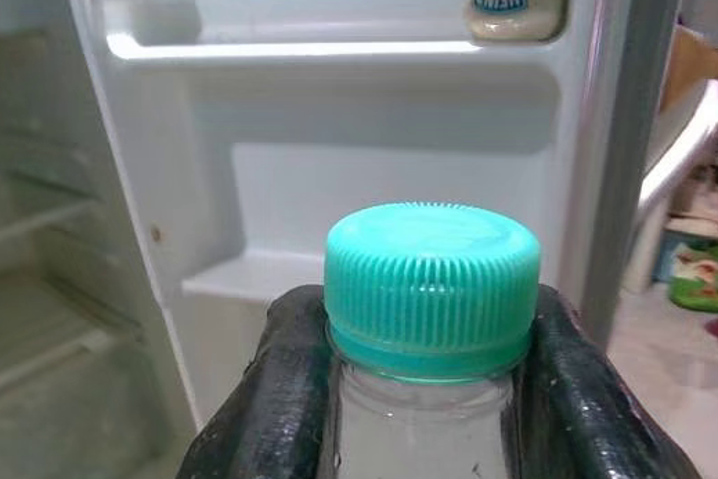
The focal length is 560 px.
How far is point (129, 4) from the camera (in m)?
0.389
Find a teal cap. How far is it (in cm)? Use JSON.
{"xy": [432, 283], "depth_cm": 6.7}
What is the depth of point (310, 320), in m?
0.080
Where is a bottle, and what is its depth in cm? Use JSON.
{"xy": [505, 10], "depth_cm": 30.1}
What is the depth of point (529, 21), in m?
0.299
